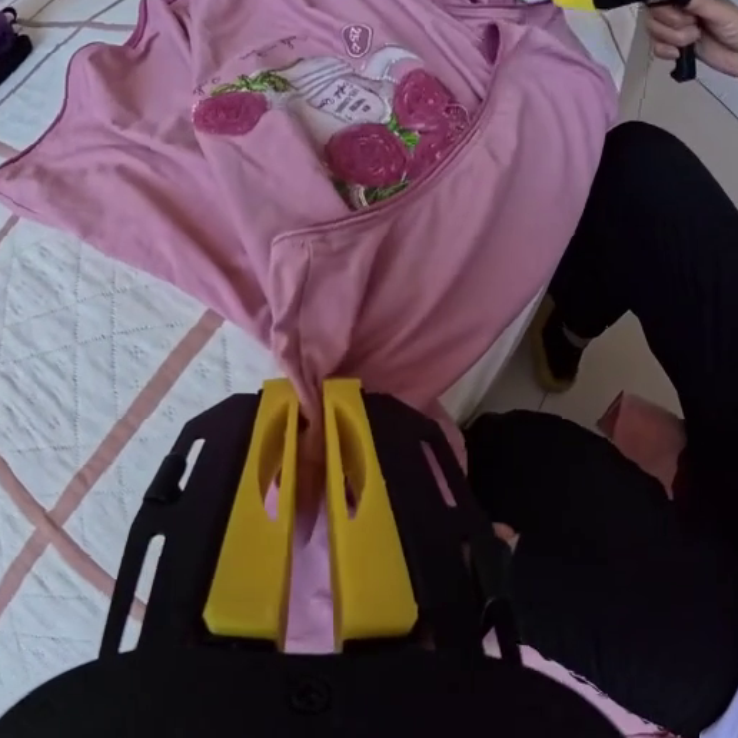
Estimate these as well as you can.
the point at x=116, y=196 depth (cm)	20.5
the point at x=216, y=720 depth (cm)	3.8
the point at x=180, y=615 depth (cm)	5.4
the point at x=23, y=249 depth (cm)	20.1
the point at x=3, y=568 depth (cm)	14.8
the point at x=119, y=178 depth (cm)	20.8
